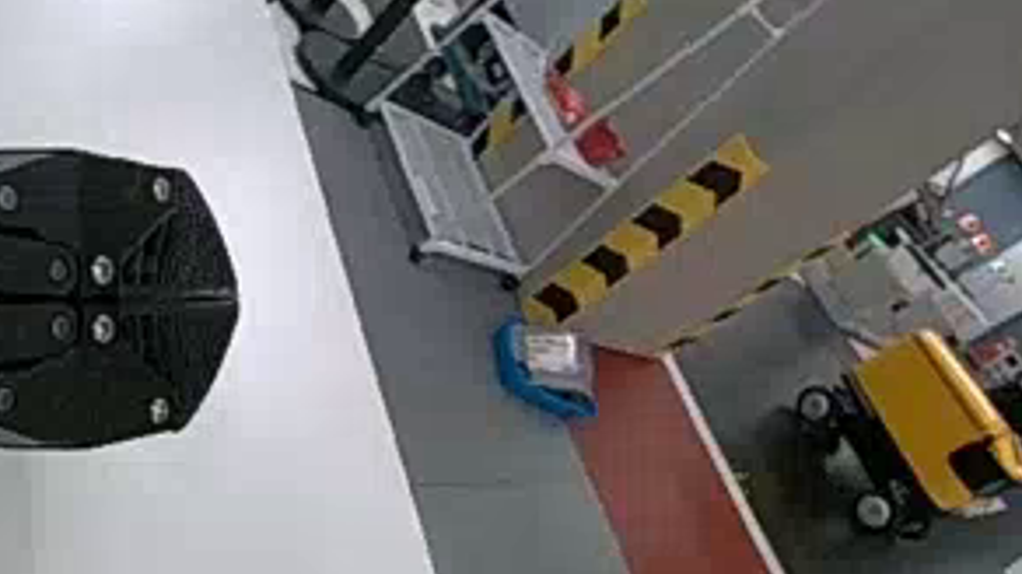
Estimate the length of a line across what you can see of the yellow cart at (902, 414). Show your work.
Real size ≈ 70.6 cm
Edge pixels: (873, 359), (951, 508)
Size in the image = √((951 - 873)² + (508 - 359)²) = 168 px
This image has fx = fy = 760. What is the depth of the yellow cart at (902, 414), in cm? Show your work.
Distance = focal length × real size / size in the image = 760 × 70.6 / 168 = 319.4 cm
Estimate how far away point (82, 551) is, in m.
0.228
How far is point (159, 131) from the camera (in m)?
0.361
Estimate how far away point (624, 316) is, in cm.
242.6
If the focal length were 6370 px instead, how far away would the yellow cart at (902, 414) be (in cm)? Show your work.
Distance = focal length × real size / size in the image = 6370 × 70.6 / 168 = 2676.9 cm
